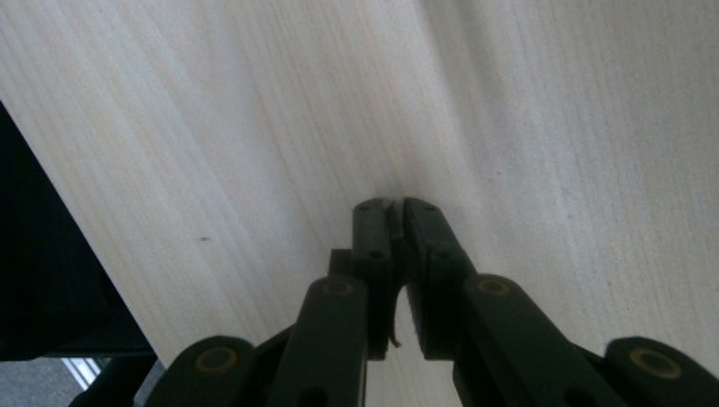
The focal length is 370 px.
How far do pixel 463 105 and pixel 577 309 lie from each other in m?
0.07

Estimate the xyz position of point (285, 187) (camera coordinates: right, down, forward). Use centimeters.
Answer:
(-2.2, -0.5, 10.9)

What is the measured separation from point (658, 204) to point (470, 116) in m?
0.06

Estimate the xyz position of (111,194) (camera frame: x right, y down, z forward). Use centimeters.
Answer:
(-7.7, -0.3, 11.5)

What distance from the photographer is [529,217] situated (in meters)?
0.10

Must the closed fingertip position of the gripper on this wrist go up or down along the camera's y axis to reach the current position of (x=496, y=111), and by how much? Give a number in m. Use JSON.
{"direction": "up", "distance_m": 0.031}

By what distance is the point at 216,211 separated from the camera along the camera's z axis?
0.11m

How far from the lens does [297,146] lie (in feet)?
0.34

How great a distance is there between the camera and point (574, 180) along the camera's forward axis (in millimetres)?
101

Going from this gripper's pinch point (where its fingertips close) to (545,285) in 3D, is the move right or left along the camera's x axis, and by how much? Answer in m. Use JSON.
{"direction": "right", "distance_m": 0.047}

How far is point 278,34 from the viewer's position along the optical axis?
0.319 feet

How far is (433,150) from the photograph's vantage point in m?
0.10

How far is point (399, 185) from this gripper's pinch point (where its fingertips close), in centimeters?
1.4

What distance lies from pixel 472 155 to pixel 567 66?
3.2 centimetres

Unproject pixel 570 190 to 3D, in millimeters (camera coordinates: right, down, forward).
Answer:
(59, -3, 102)

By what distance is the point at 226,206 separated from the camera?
0.11 m

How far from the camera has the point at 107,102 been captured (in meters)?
0.11

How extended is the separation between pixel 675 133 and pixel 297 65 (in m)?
0.10

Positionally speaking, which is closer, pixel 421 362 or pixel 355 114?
pixel 355 114

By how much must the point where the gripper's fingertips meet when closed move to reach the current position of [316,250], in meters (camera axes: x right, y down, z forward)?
(-0.022, 0.008, 0.001)

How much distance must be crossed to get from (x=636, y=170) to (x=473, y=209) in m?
0.04

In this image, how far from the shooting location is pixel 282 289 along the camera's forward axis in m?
0.12

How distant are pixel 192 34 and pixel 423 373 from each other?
0.12m

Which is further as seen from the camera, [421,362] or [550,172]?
[421,362]
